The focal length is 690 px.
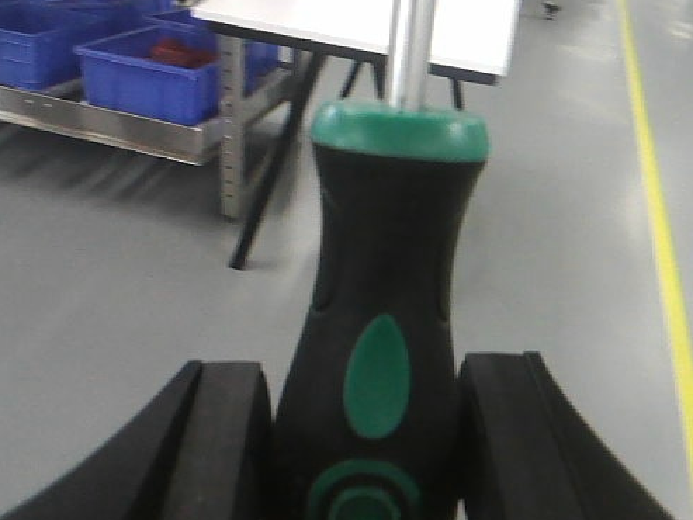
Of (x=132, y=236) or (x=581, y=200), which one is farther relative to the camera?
(x=581, y=200)

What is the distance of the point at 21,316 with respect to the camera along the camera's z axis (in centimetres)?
167.5

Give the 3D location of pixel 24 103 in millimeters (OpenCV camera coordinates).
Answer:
(-852, -417, 1855)

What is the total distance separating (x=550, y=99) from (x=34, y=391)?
255.0cm

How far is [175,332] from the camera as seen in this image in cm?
168.2

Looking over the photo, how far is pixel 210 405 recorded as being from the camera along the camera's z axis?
10.1 centimetres

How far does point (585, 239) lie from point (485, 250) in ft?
1.209

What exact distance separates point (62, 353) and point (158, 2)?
1388 mm

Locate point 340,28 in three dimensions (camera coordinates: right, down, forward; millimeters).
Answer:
(-12, -488, 1445)

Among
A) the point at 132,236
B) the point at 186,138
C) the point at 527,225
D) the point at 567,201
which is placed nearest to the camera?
the point at 186,138

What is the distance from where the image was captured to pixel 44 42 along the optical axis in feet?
6.104

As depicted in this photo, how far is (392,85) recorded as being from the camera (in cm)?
18.7

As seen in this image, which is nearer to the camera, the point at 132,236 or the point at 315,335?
the point at 315,335

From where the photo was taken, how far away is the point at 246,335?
1.697 metres

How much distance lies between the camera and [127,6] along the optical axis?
89.62 inches

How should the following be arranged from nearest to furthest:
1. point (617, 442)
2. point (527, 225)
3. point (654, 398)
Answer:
1. point (617, 442)
2. point (654, 398)
3. point (527, 225)

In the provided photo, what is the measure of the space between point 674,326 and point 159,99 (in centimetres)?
150.0

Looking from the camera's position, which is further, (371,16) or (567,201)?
(567,201)

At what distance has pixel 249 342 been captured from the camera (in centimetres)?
167.8

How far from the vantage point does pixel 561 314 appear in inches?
74.28

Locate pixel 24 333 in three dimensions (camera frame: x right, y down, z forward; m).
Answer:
(-0.738, 0.168, 1.632)

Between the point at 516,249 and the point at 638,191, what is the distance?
72.7 centimetres

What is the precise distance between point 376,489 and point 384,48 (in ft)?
4.519
